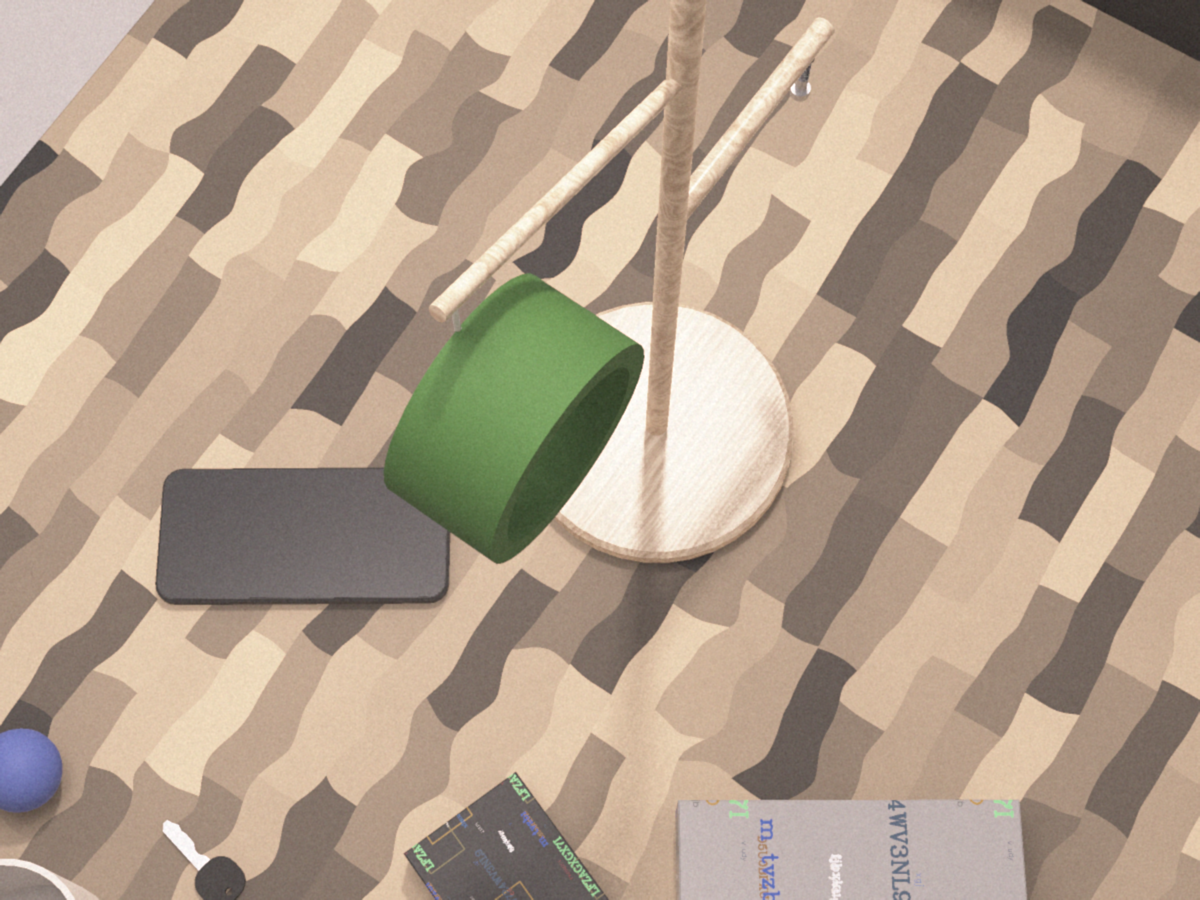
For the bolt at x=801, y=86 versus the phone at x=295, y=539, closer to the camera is the bolt.
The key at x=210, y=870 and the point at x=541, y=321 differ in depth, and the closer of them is the point at x=541, y=321.
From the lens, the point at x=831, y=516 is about 105.8 cm away.
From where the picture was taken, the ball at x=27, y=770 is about 96.9 cm away.
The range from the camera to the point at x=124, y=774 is 100.9 cm.
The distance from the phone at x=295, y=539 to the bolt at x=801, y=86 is 37.4 cm.
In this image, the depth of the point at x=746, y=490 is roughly 104.8 cm.
